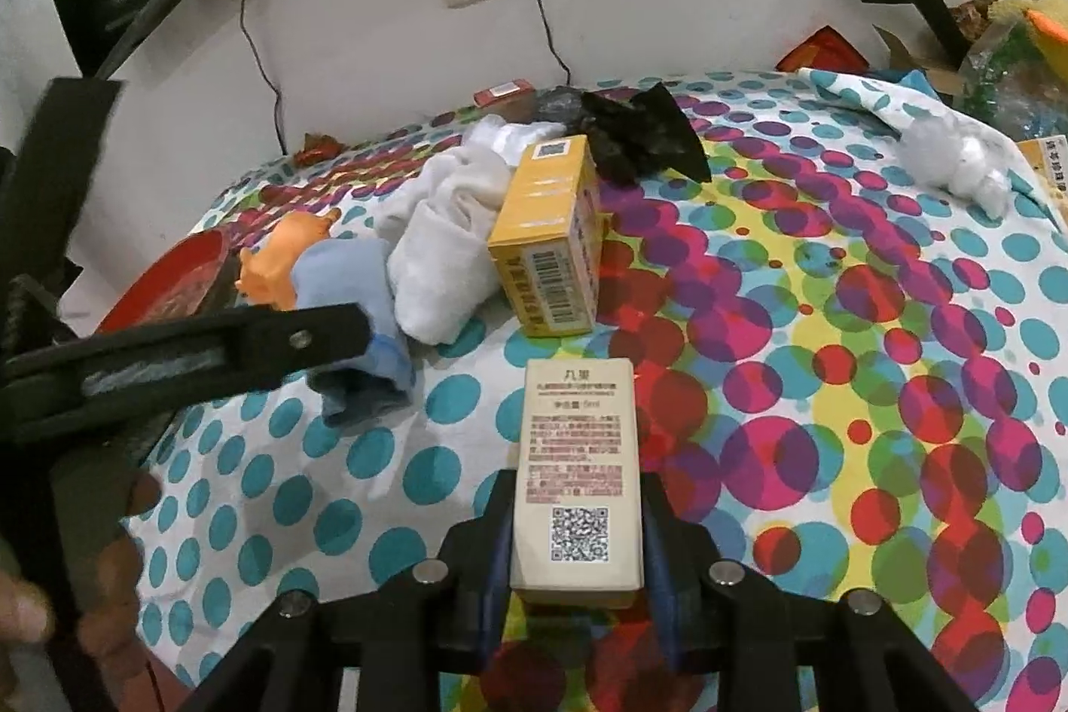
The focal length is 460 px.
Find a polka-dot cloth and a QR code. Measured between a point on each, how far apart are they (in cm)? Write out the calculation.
Polka-dot cloth: at (883, 385), depth ≈ 14.4 cm
QR code: at (578, 528), depth ≈ 9.9 cm
Gap in the image plane ≈ 11.7 cm
Depth gap = 14.4 - 9.9 = 4.5 cm
Distance = √(gap in the image plane² + depth gap²) = √(11.7² + 4.5²) = 12.5 cm
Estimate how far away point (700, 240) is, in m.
0.215
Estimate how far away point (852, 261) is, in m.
0.184
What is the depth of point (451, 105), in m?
0.435
